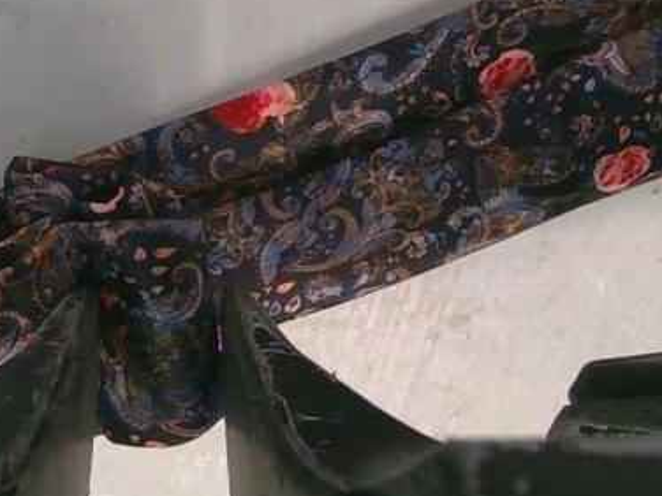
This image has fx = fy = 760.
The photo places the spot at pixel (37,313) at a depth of 13.1 cm.
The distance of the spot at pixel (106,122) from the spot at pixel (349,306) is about 7.4 cm.
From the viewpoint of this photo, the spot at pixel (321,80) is 15.3 cm away.
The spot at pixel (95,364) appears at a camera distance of 10.7 cm.
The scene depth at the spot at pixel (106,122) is 14.7 cm.
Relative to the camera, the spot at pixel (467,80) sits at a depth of 16.5 cm.
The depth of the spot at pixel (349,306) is 18.6 cm.
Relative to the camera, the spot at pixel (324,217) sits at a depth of 16.2 cm.
